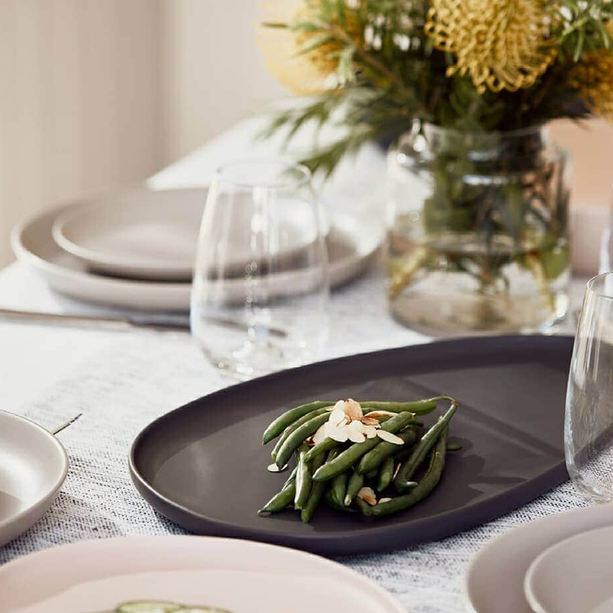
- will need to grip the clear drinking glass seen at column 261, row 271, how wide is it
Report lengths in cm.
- 9.1 centimetres
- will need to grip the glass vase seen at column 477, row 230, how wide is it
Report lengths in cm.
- 13.4 centimetres
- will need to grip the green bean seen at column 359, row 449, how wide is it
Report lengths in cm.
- 0.8 centimetres
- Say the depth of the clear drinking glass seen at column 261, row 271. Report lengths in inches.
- 42.8 inches
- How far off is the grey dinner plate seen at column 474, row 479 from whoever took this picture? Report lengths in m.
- 0.922 metres
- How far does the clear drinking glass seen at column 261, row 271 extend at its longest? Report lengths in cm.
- 14.7 centimetres
